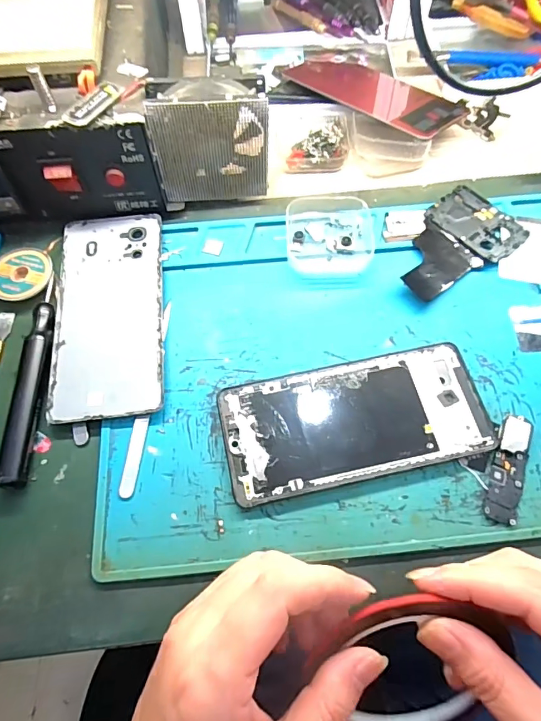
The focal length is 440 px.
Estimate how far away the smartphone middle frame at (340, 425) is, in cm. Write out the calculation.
Edge pixels: (225, 451), (476, 391)
Physical size ~ 16.2 cm
Apparent size = sqrt((476 - 225)**2 + (451 - 391)**2) = 258 px
Depth = focal length * physical size / apparent size = 440 * 16.2 / 258 = 27.6 cm
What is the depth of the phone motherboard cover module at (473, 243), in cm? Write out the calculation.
Edge pixels: (404, 284), (500, 210)
Physical size ~ 9.1 cm
Apparent size = sqrt((500 - 404)**2 + (284 - 210)**2) = 121 px
Depth = focal length * physical size / apparent size = 440 * 9.1 / 121 = 33.1 cm
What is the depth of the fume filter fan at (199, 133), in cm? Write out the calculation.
Edge pixels: (205, 77), (205, 202)
Physical size ~ 9.1 cm
Apparent size = 202 - 77 = 125 px
Depth = focal length * physical size / apparent size = 440 * 9.1 / 125 = 32.0 cm
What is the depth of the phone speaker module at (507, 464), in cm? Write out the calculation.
Edge pixels: (519, 416), (498, 524)
Physical size ~ 6.6 cm
Apparent size = sqrt((519 - 498)**2 + (524 - 416)**2) = 110 px
Depth = focal length * physical size / apparent size = 440 * 6.6 / 110 = 26.4 cm
